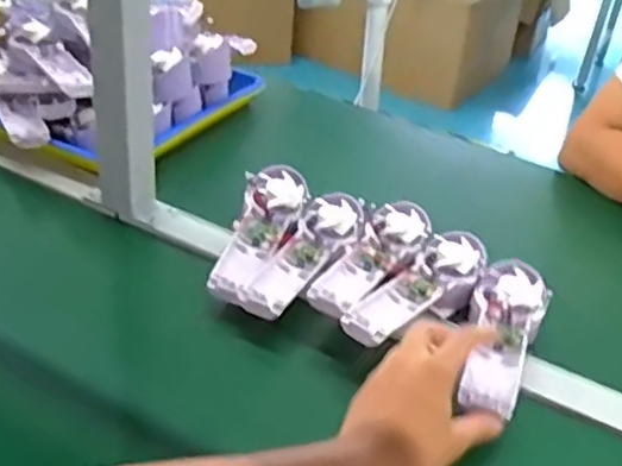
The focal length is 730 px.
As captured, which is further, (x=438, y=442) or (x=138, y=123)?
(x=138, y=123)

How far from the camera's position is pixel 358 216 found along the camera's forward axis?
2.338 ft

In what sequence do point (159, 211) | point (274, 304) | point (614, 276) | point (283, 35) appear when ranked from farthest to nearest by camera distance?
point (283, 35), point (614, 276), point (159, 211), point (274, 304)

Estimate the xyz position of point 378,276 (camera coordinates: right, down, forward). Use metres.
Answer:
(0.061, 0.039, 0.650)

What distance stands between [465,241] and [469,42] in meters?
2.09

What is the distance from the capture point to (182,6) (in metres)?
0.90

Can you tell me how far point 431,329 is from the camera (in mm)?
547

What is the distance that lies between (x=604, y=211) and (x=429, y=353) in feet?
1.74

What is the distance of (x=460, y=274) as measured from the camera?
659 mm

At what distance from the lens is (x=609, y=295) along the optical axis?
939 millimetres

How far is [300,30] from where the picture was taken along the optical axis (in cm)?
274.8

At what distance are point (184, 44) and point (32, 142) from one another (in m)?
0.23

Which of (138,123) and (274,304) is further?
(138,123)

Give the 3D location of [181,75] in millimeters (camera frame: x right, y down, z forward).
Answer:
(-153, -186, 865)

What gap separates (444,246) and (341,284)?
0.11 m

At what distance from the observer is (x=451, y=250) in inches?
26.60

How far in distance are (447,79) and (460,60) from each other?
9.9 cm

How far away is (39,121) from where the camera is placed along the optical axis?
2.606 ft

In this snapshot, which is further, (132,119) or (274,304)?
(132,119)

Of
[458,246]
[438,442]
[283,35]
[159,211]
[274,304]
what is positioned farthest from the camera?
[283,35]

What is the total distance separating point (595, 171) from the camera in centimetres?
90.5

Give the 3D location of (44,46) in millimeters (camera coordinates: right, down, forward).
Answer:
(-304, -212, 840)

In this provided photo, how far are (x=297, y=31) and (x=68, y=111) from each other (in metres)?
2.04
